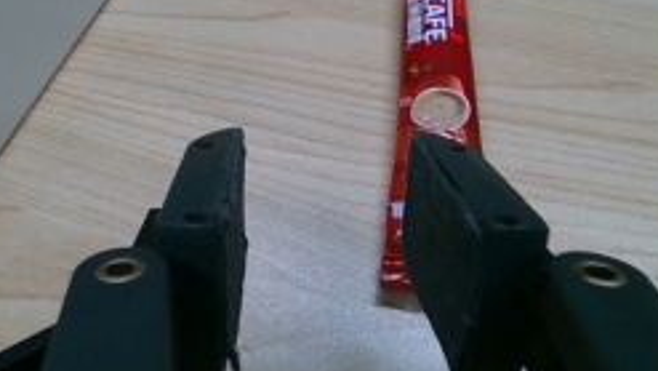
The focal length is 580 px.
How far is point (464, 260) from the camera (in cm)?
7.8
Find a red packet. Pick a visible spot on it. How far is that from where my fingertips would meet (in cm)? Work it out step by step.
Where the fingertips would meet: at (323, 204), depth ≈ 11.2 cm
Red packet: at (438, 78), depth ≈ 16.3 cm
Forward = object depth − fingertip depth = 16.3 − 11.2 = 5.1 cm
Right of the fingertips ≈ 3.6 cm
Down from the fingertips ≈ -3.2 cm
Total distance = √(forward² + right² + down²) = √(5.1² + 3.6² + (-3.2)²) = 7.0 cm
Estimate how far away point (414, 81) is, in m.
0.166
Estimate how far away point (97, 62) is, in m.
0.186
